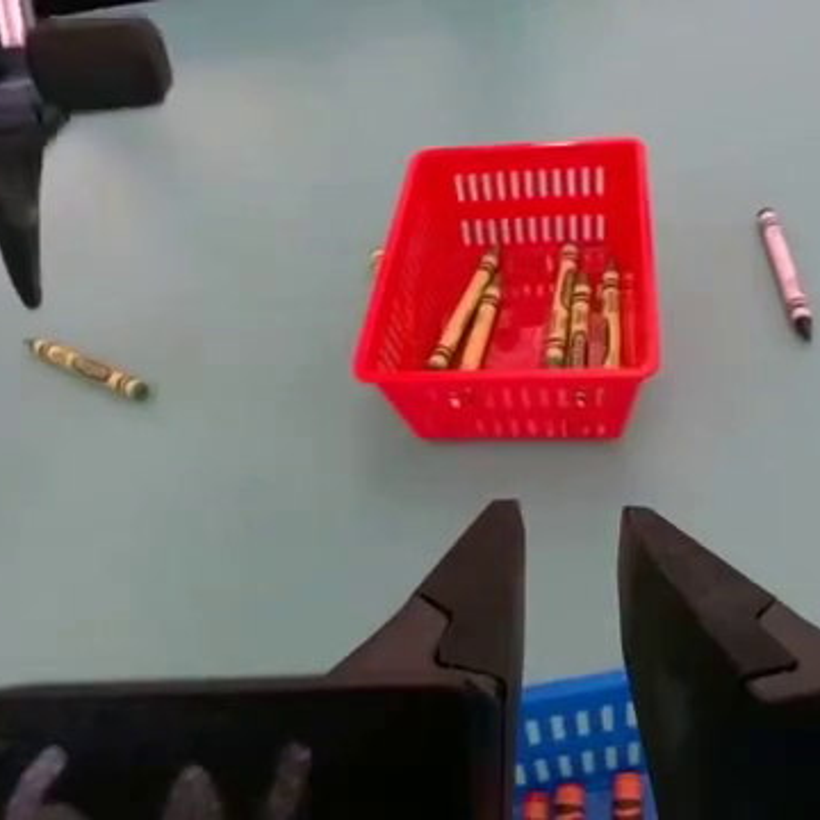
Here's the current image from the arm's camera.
In a horizontally flipped, selfie-style version of this photo, is the yellow-wrapped crayon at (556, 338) on the right or left? Return JSON.
=> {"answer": "left"}
To push the yellow-wrapped crayon off the nearer of the photo's left and right edges, which side of it do I poke, left or right? Return JSON.
=> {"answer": "left"}
